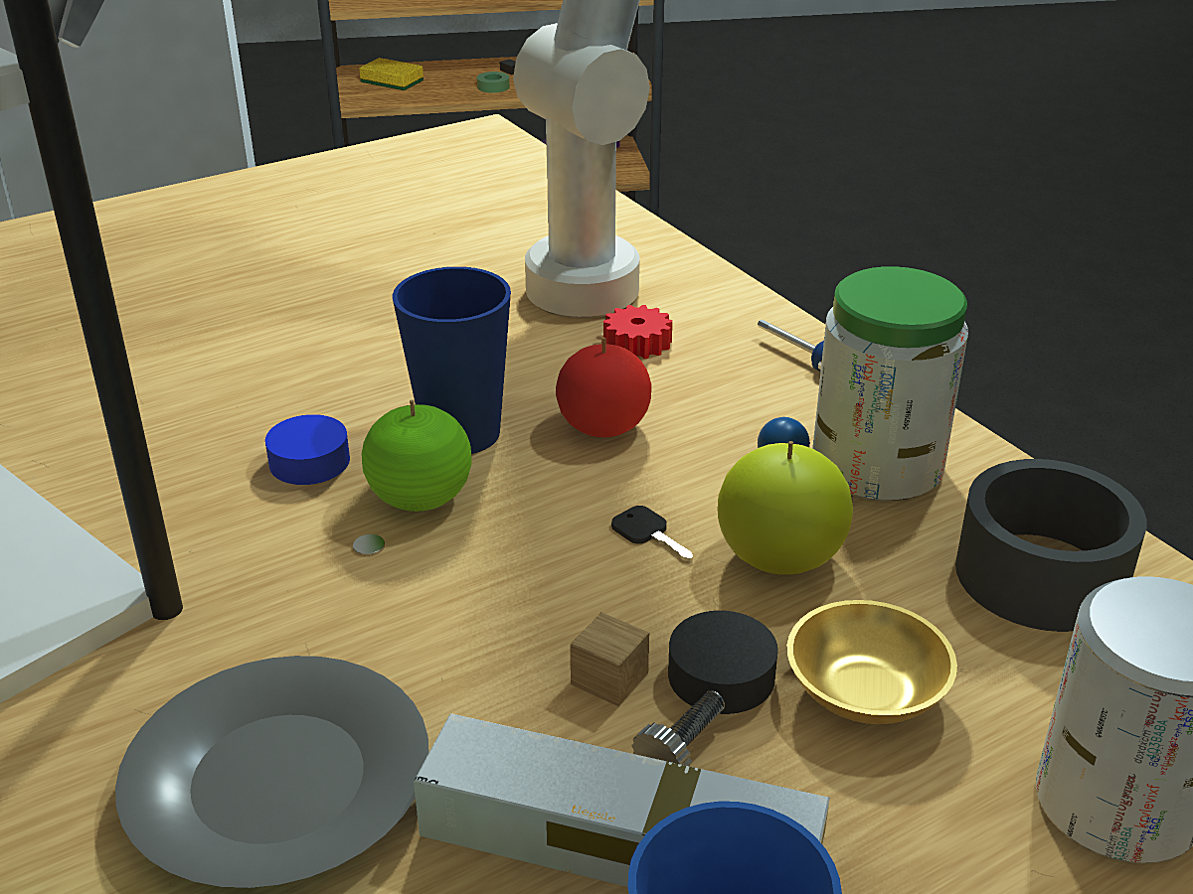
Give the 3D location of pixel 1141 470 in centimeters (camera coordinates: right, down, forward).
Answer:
(84.6, 3.6, 213.8)

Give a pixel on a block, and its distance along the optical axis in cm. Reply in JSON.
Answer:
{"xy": [609, 659], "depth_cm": 68.0}

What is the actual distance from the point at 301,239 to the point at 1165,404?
166.4cm

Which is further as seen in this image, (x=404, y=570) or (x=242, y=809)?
(x=404, y=570)

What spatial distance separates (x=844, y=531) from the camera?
75.4 cm

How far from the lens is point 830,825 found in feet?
2.067

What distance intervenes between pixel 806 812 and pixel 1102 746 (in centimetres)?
12.8

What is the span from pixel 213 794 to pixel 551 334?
1.521 feet

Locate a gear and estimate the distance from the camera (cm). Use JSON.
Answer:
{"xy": [638, 330], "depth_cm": 97.7}

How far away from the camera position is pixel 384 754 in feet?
2.144

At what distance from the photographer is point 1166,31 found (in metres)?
3.943

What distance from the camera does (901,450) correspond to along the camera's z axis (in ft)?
2.651

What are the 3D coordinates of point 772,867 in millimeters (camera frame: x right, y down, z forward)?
(68, 163, 532)

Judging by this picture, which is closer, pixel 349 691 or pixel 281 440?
pixel 349 691

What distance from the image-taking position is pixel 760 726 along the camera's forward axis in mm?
682

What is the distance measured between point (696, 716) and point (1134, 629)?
20.3cm

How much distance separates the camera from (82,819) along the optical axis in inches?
24.95

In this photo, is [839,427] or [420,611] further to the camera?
[839,427]

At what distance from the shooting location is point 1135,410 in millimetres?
2280
